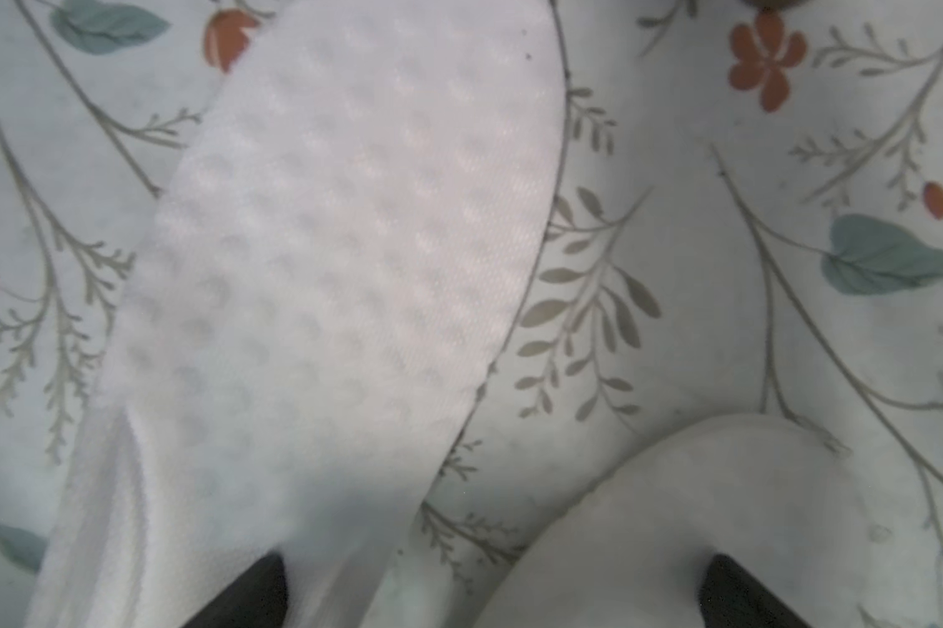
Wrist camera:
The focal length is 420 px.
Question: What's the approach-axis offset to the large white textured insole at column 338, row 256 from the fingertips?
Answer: It's 0.9 in.

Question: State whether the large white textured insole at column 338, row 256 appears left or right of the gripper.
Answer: The large white textured insole at column 338, row 256? left.

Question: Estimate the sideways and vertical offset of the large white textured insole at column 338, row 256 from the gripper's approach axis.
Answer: Move the gripper 1.3 in to the left and 2.5 in up.

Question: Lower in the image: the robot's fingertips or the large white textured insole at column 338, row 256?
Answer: In the image, the robot's fingertips appear lower than the large white textured insole at column 338, row 256.

